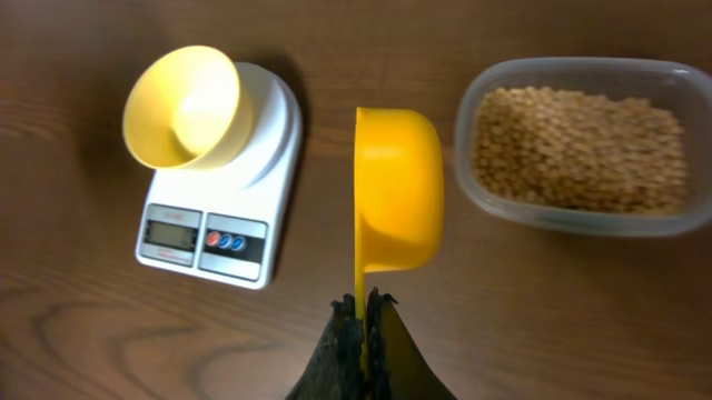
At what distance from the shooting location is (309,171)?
359 millimetres

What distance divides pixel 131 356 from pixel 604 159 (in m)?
0.448

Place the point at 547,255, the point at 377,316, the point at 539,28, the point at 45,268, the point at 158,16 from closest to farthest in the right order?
1. the point at 377,316
2. the point at 547,255
3. the point at 539,28
4. the point at 45,268
5. the point at 158,16

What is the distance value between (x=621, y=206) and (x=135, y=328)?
43.9 centimetres

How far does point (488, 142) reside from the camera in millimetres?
260

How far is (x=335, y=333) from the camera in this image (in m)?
0.072

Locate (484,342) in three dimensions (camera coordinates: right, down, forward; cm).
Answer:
(10.4, 11.4, 28.3)

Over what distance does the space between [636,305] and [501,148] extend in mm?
155

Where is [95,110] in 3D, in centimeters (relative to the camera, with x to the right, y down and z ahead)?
(-32.9, -11.3, 45.7)

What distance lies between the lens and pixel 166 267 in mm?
356

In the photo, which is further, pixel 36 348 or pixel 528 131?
pixel 36 348

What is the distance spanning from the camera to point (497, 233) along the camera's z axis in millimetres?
301

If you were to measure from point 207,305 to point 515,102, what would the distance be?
1.068 feet

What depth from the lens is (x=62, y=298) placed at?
1.292 ft

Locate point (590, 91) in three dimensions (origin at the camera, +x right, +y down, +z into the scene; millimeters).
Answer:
(175, -79, 263)

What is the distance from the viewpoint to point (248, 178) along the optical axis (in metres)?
0.336

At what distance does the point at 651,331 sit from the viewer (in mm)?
258

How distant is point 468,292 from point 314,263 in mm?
137

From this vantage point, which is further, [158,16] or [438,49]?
[158,16]

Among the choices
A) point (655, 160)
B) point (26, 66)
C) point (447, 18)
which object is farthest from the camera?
point (26, 66)

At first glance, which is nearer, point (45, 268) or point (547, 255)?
point (547, 255)

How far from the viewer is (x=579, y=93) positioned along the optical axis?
10.39 inches

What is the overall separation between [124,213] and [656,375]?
0.505 meters
